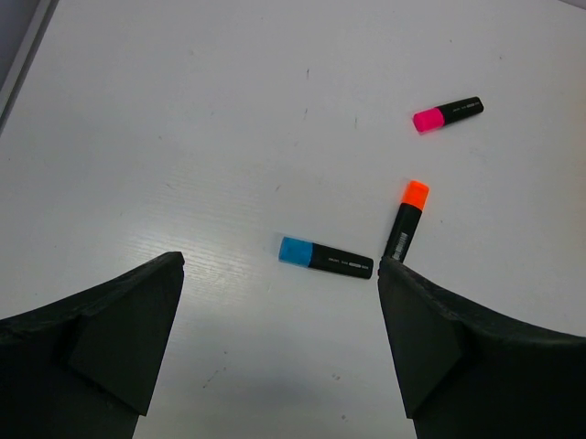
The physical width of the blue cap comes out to 3.4 centimetres.
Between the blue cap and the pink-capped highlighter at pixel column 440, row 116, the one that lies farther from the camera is the pink-capped highlighter.
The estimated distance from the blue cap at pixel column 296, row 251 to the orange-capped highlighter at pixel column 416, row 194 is 16.1 centimetres.
